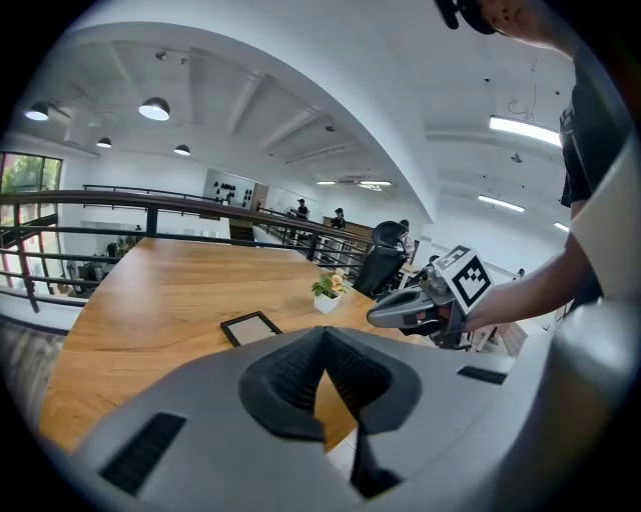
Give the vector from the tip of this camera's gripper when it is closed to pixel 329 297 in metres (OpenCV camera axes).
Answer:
(0.017, 0.083, 0.360)

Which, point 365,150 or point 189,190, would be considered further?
point 189,190

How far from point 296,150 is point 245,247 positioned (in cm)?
490.6

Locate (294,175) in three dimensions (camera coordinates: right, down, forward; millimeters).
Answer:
(-1047, -3181, 5599)

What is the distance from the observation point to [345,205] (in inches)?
227.15

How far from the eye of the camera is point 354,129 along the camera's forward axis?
1.361 m

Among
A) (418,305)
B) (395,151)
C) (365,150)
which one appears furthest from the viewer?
(365,150)

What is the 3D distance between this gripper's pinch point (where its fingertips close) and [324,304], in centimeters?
38.2

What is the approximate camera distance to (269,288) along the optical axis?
21.15 inches

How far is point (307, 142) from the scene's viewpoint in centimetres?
382.5

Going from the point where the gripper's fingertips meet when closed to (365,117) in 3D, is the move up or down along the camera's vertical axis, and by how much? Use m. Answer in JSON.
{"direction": "up", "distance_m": 1.528}

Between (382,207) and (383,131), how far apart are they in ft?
12.517

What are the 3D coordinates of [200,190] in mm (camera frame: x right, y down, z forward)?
(-4253, -2278, 4278)

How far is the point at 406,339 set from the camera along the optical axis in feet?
1.464

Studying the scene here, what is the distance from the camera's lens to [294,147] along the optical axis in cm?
423.9

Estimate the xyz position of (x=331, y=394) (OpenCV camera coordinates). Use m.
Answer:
(0.019, 0.263, 0.223)

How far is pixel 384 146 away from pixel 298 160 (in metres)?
4.351

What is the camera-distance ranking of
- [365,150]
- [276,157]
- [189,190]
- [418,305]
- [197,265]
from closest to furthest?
1. [418,305]
2. [197,265]
3. [365,150]
4. [189,190]
5. [276,157]

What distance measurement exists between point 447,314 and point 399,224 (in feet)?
2.628

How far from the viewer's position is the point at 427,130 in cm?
202.2

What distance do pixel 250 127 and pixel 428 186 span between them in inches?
194.03

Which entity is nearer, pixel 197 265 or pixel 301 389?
pixel 301 389

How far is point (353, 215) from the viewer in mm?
5720

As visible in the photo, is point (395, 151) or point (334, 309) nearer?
point (334, 309)

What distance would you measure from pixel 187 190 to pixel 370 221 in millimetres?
6636

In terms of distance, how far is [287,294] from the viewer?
0.537m

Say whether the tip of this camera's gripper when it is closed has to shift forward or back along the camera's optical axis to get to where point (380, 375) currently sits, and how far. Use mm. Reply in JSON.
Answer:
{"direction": "back", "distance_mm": 51}
